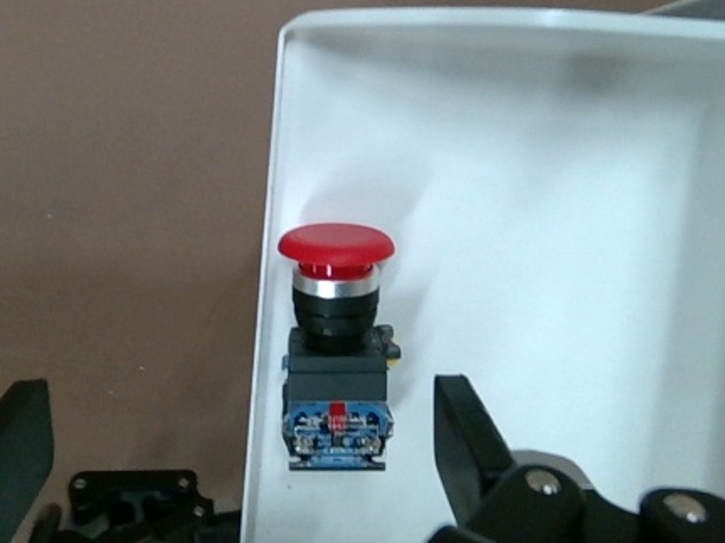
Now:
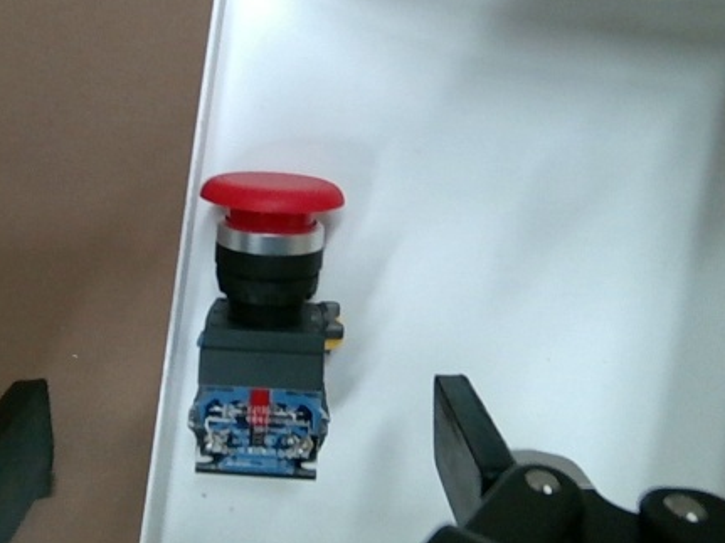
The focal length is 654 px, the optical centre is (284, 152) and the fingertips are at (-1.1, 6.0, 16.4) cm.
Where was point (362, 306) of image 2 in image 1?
[410, 326]
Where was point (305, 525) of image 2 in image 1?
[375, 508]
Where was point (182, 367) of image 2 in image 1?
[266, 382]
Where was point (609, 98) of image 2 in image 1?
[604, 143]
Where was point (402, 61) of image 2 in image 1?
[433, 126]
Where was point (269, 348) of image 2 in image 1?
[342, 370]
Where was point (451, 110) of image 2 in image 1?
[475, 159]
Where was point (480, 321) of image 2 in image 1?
[508, 332]
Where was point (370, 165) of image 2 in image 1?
[413, 213]
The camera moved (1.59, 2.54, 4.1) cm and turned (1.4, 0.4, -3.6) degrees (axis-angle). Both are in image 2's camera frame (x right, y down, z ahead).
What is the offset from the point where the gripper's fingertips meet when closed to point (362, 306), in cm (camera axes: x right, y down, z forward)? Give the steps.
In image 1: (410, 326)
Lens distortion: small
With the camera's turn undone = (410, 326) rotated by (-1.4, -0.4, 3.6) degrees = (394, 350)
Disparity in y = 350 - 306 = 44 px
Pixels from centre = 350 - 152 = 198 px
Depth = (focal length * move down - pixels from centre * move ahead) / disparity = (654 * 2.54 - 198 * 4.1) / 44 = (1661.16 - 811.8) / 44 = 849.36 / 44 = 19.3 cm
Right of the camera = (x - centre x) * depth / focal length = (362 - 284) * 19.3 / 654 = 2.3 cm
Down from the camera = (y - centre y) * depth / focal length = (306 - 152) * 19.3 / 654 = 4.5 cm
Offset = (right, down, depth) - fingertips = (2.3, 4.5, 19.3) - (-1.1, 6.0, 16.4) = (3.4, -1.5, 2.9) cm
Would closing now pinch that exact spot? no
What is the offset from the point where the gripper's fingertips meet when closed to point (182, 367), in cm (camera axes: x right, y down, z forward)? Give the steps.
In image 1: (266, 382)
Lens distortion: small
With the camera's turn undone = (266, 382) rotated by (-1.4, -0.4, 3.6) degrees = (246, 398)
Disparity in x = 246 - 182 = 64 px
Pixels from centre = 246 - 284 = -38 px
Depth = (focal length * move right - pixels from centre * move ahead) / disparity = (654 * 1.59 - (-38) * 4.1) / 64 = (1039.86 - (-155.8)) / 64 = 1195.66 / 64 = 18.7 cm
Right of the camera = (x - centre x) * depth / focal length = (182 - 284) * 18.7 / 654 = -2.9 cm
Down from the camera = (y - centre y) * depth / focal length = (367 - 152) * 18.7 / 654 = 6.1 cm
Offset = (right, down, depth) - fingertips = (-2.9, 6.1, 18.7) - (-1.1, 6.0, 16.4) = (-1.8, 0.1, 2.3) cm
Would closing now pinch that exact spot? no
